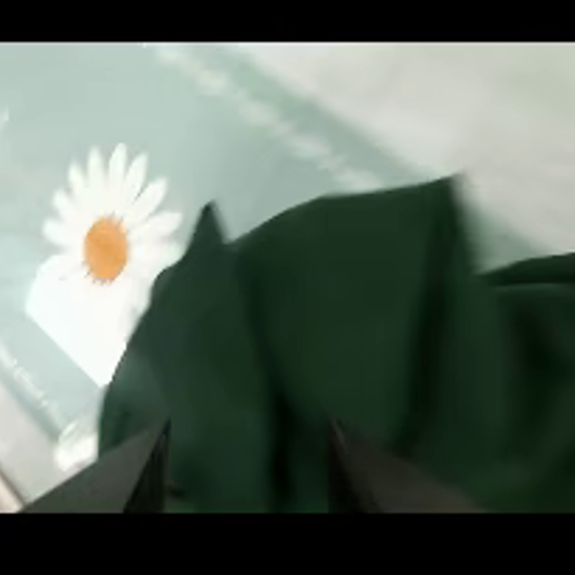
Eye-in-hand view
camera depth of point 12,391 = 0.473 meters.
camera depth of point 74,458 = 0.439 meters.
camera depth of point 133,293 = 0.406 meters.
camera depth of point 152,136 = 0.395 meters.
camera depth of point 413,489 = 0.142 meters.
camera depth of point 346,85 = 0.327 meters.
